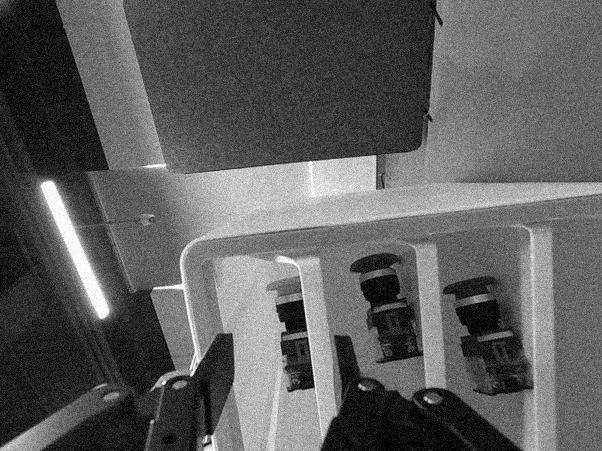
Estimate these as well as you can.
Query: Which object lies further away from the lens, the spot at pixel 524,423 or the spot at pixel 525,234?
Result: The spot at pixel 524,423
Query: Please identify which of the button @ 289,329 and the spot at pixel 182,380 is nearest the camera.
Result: The spot at pixel 182,380
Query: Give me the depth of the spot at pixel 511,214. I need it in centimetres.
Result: Around 20.3 cm
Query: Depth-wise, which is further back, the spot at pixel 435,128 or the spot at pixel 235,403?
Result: The spot at pixel 435,128
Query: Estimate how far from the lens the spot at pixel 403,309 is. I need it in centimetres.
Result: Around 26.1 cm
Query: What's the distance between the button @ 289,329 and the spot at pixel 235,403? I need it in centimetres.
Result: Around 5.9 cm
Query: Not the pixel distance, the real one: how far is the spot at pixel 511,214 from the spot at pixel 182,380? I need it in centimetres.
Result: Around 18.6 cm
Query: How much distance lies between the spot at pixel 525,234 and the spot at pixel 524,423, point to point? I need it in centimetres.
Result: Around 13.5 cm
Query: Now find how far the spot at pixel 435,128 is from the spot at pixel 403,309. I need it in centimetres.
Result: Around 42.1 cm
